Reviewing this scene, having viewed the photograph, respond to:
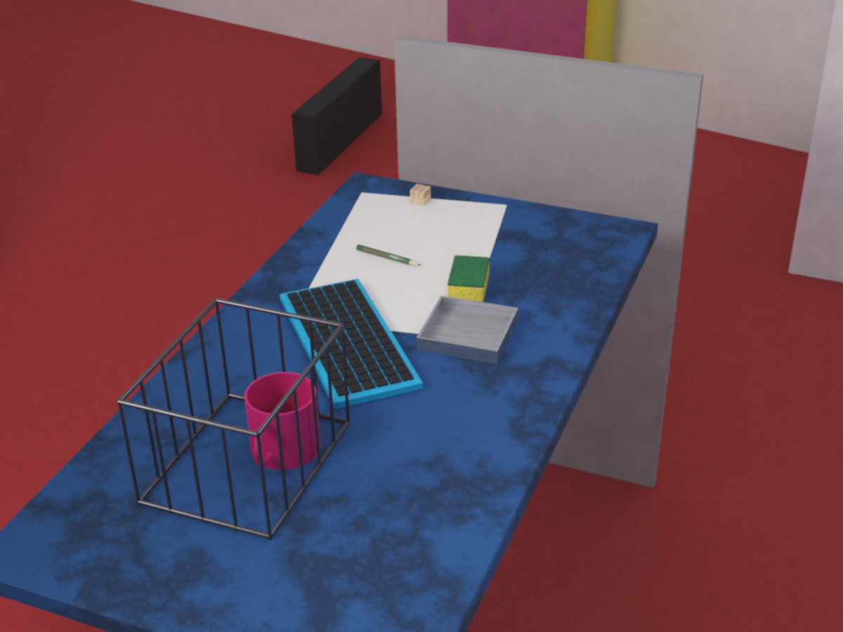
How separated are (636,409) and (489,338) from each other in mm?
907

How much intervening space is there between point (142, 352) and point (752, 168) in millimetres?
2112

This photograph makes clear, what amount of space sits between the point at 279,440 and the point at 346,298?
19.05 inches

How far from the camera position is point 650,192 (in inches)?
91.32

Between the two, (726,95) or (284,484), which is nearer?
(284,484)

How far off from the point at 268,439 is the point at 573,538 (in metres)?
1.204

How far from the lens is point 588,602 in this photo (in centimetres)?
241.6

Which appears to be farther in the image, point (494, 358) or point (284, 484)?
point (494, 358)

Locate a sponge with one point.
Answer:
(468,277)

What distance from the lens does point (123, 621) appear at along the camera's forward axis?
1.346 m

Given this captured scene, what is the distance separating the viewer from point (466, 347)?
1743mm

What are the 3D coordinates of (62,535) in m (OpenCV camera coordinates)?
(-0.437, 0.267, 1.460)

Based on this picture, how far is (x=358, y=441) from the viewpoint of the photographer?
1.601m

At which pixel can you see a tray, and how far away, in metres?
(467,329), 1.812 metres

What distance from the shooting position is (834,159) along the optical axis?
3225 millimetres

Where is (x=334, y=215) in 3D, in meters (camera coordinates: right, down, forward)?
(-0.155, -0.177, 2.126)

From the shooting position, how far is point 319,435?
62.20 inches

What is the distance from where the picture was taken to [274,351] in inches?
70.04

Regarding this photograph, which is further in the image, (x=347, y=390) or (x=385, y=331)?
(x=385, y=331)
